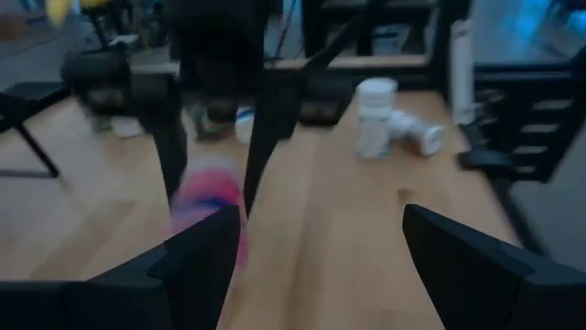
Depth estimate for the white bottle located at (x=377, y=88), please. Answer: 318 millimetres
How far should you strafe to line up with the white bottle located at (x=377, y=88)? Answer: right by 77 millimetres
In the gripper's frame, what's the up/down move from the current aim to the white bottle located at (x=377, y=88)? Answer: up by 27 millimetres
